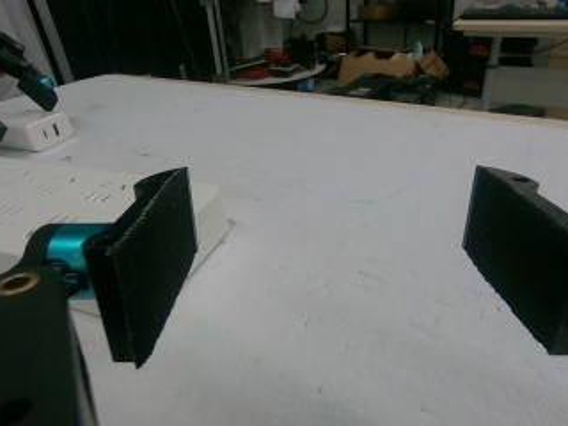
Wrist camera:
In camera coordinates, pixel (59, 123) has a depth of 15.7 in.
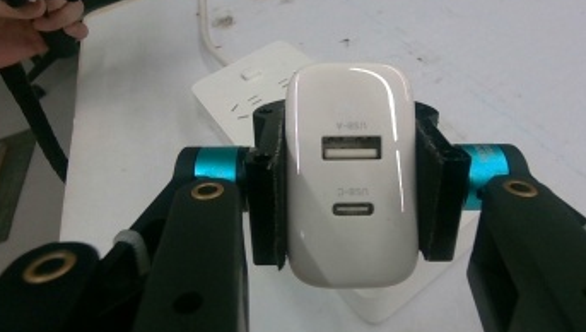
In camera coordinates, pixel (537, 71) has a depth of 10.1 in.
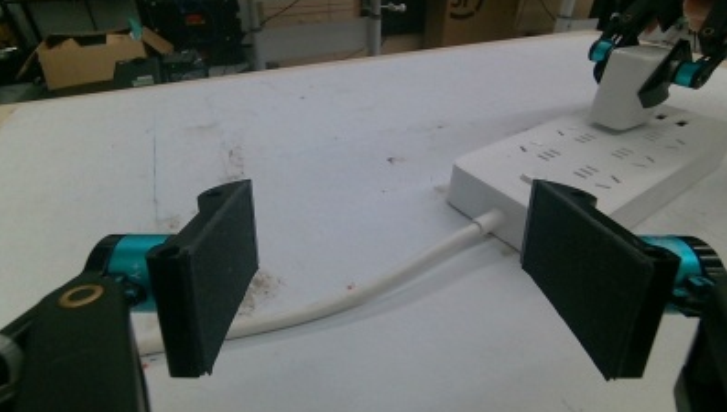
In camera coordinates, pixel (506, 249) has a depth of 9.0 in.
